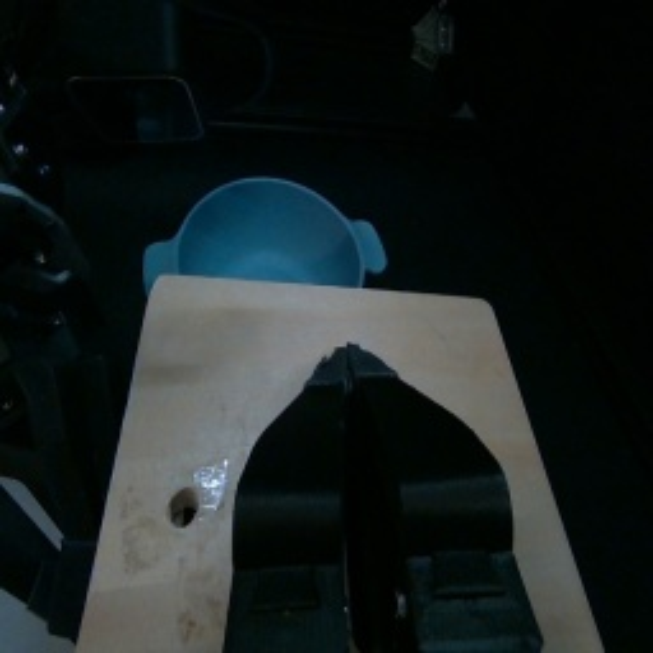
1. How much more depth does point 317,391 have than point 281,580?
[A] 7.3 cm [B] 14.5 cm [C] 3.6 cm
C
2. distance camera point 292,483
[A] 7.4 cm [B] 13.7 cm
A
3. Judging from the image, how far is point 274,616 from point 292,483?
1.7 cm.
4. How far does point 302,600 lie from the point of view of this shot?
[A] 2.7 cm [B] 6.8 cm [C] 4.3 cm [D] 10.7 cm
B
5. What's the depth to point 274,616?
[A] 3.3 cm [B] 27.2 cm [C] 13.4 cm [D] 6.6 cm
D
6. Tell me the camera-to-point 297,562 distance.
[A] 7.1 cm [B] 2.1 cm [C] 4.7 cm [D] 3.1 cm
A
